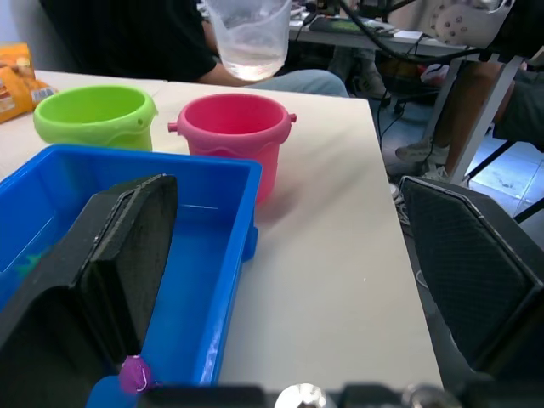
Which is farther from the spot the photo was taken from, the point at <359, 334> or the point at <318, 273>?
A) the point at <318, 273>
B) the point at <359, 334>
=> A)
how far between the point at <318, 273> and the point at <433, 196>
A) 0.352 metres
B) 0.560 metres
C) 0.221 metres
=> C)
Give me the range from the camera to the point at <137, 93>.
A) 0.814 metres
B) 0.373 metres
C) 0.171 metres
D) 0.078 metres
=> B)
How far away does the point at <151, 382> sit from the point where this was shot?
A) 0.101 metres
B) 0.192 metres
=> B)
